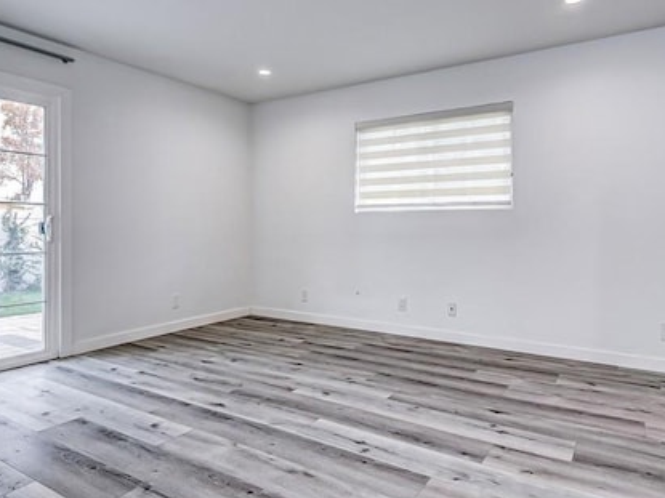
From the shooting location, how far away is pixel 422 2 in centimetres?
303

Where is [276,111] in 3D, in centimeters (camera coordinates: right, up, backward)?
(-67, 165, -541)

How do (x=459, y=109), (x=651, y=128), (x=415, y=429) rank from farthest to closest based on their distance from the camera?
(x=459, y=109)
(x=651, y=128)
(x=415, y=429)

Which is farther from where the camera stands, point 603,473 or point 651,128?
point 651,128

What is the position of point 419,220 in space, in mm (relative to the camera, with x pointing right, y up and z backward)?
(844, 291, -4512)

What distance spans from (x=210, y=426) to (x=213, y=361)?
1.25m

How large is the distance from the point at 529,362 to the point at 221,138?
388 centimetres

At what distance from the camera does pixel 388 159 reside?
4.74 meters

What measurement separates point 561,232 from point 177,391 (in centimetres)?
319

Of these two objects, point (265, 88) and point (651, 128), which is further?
point (265, 88)

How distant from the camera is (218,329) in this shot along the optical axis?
4.91 meters

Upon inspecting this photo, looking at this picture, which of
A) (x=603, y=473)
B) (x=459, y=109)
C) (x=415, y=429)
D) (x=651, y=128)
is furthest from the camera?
(x=459, y=109)

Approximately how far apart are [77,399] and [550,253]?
12.0 ft

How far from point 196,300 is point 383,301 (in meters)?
2.02

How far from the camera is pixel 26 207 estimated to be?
3.60 meters

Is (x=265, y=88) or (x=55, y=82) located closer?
(x=55, y=82)

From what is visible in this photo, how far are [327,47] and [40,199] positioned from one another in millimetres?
2677

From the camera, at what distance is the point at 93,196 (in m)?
4.00

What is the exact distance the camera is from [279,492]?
1900mm

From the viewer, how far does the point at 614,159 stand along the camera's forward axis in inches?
142

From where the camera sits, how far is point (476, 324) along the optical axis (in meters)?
4.23

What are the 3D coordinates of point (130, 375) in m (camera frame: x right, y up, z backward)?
(-1.46, -0.91, -3.34)

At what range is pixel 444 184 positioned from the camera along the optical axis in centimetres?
444
